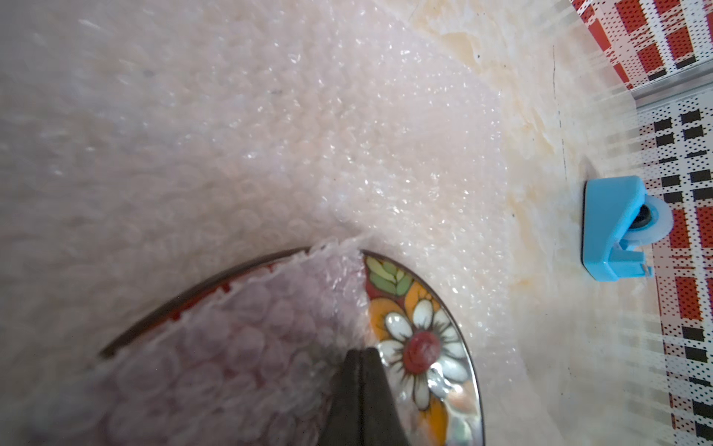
Q: where's the bubble wrap at x=269, y=135 from the tool tip, lateral vertical and depth
Measure in centimetres. No need to be exact. Number only. Use signs: + is right and up and forward.
A: (-3, 7, 4)
Q: Is the target, the plate at x=420, y=348, left or right of where the fingers are?
A: right
Q: How far to the left or right of where the gripper is pointing is the blue tape dispenser at x=613, y=228, in centimetres? No need to be exact. Number only. Count right as positive.
A: 25
Q: remaining end effector advance to the blue tape dispenser at x=613, y=228, in centimetres? No need to be exact. Number only.
A: 15
Q: I want to know how far the plate at x=420, y=348 is from the camera. Measure in centimetres. No need to be exact. Number only.
A: 11
